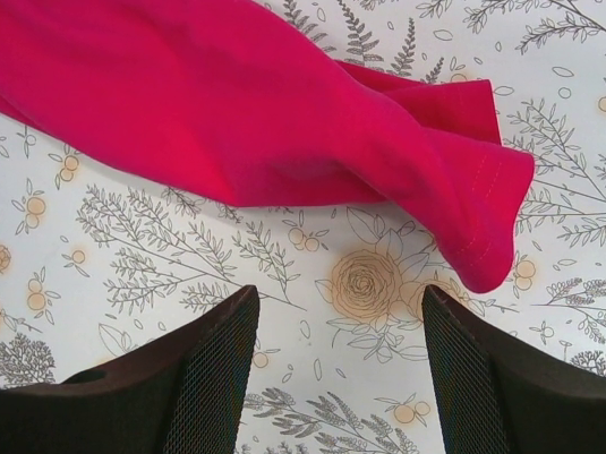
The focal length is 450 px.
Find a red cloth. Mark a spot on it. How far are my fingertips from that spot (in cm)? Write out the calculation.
Where the fingertips would meet: at (339, 295), depth: about 14.9 cm
Red cloth: at (145, 63), depth: about 24.7 cm
Forward = object depth - fingertip depth = 24.7 - 14.9 = 9.8 cm
Right of the fingertips: about -11.0 cm
Down from the fingertips: about -11.7 cm
Distance = sqrt(forward^2 + right^2 + down^2) = sqrt(9.8^2 + (-11.0)^2 + (-11.7)^2) = 18.8 cm
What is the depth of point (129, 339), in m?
0.274
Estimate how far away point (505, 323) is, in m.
0.245
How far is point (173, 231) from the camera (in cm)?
26.7
